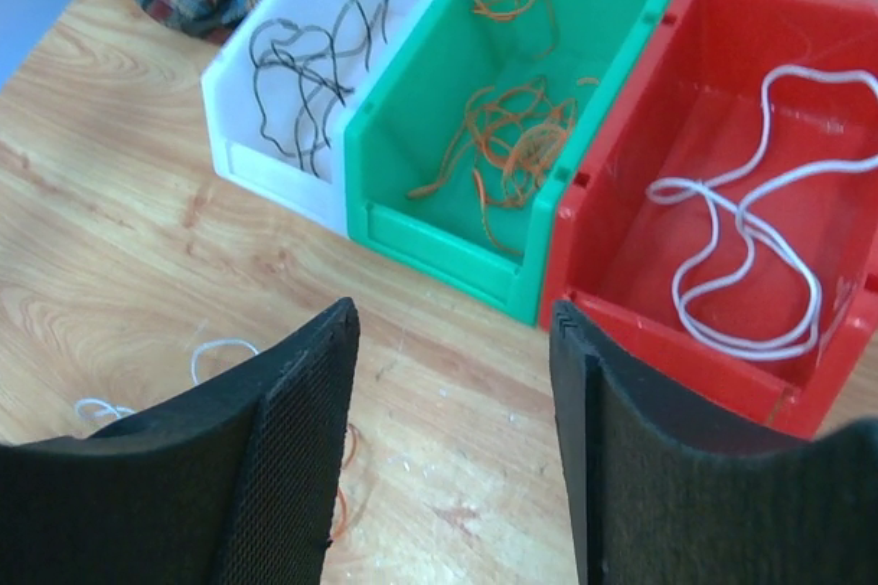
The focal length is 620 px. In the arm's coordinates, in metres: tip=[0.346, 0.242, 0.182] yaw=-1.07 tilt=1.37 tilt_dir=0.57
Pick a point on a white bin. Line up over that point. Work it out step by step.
White bin: pixel (289, 167)
Going straight down, the gripper lands at: (575, 439)
Error right in the picture ~ -0.150 m
Error up in the picture ~ 0.151 m
Picture right, in the arm's axes = (cos(yaw), sin(yaw)) = (cos(-1.07), sin(-1.07)) = (0.480, -0.877)
Picture up, in the arm's axes = (-sin(yaw), cos(yaw)) = (0.877, 0.480)
Move = error right * picture right + error up * picture up = -0.150 * (0.480, -0.877) + 0.151 * (0.877, 0.480) = (0.060, 0.204) m
New position = tip + move = (0.346, 0.242) + (0.060, 0.204) = (0.406, 0.446) m
Length of the move = sqrt(0.060**2 + 0.204**2) = 0.213 m
Lined up already (within 0.02 m)? 0.213 >= 0.02, so no
